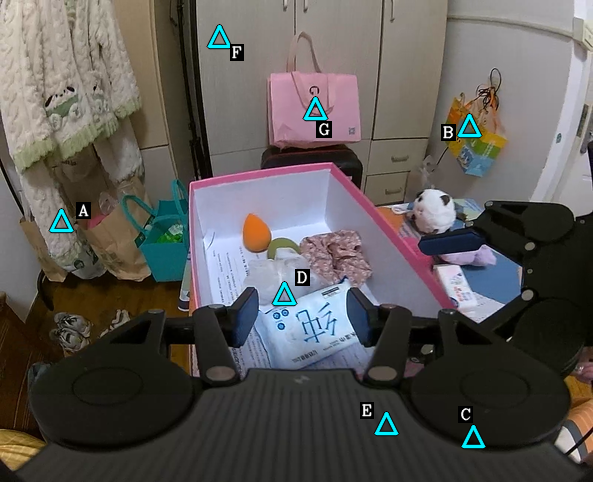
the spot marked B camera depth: 0.838 m.
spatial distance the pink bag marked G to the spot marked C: 0.974 m.
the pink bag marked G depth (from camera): 0.892 m.
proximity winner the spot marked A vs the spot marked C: The spot marked C.
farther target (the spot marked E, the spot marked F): The spot marked F.
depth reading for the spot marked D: 0.306 m.
